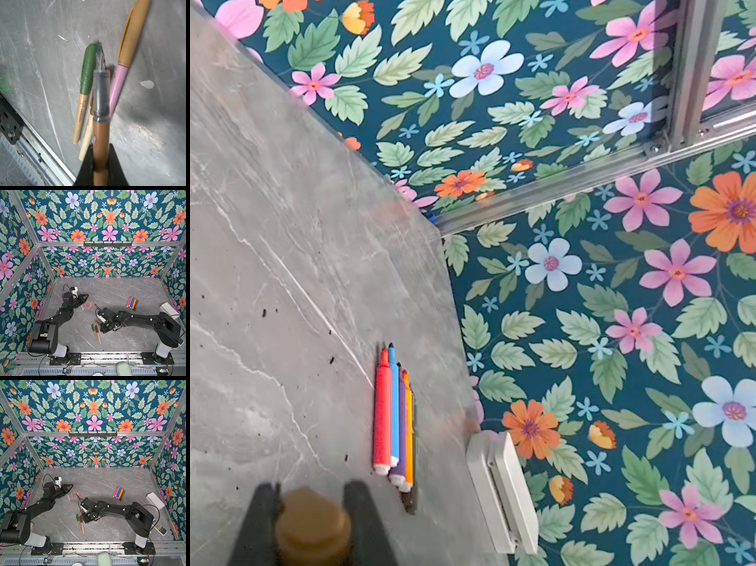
[request] Judging from the image, how far is the surface at [239, 390] from the brown cap at [311, 550]? Give it in cm. Answer in a sentence.
[reply] My estimate is 24.7cm.
[request] I'd like the distance from the camera to the brown cap at [311, 550]. Give it in cm. Tell me briefly.
[reply] 7.1cm from the camera.
[request] Report the point-to-point distance between the surface at [710, 441] and the surface at [322, 163]. Give it in cm. Tell me briefly.
[reply] About 66.2cm.
[request] From the camera, how far is the surface at [710, 441]? Give it in cm. Tell me briefly.
[reply] 81.2cm, roughly.
[request] Of the surface at [546, 390] and the surface at [239, 390], is the latter farther from the camera? Return a boolean.
[reply] false
[request] What's the camera's distance to the surface at [727, 192]? Give it in cm. Tell me briefly.
[reply] Looks like 85.9cm.
[request] the depth at the surface at [673, 154]? Give it in cm. Answer in a sentence.
[reply] The camera is 86.9cm from the surface at [673, 154].
[request] farther from camera: the surface at [223, 328] or the surface at [322, 163]? Tell me briefly.
[reply] Looks like the surface at [322, 163].
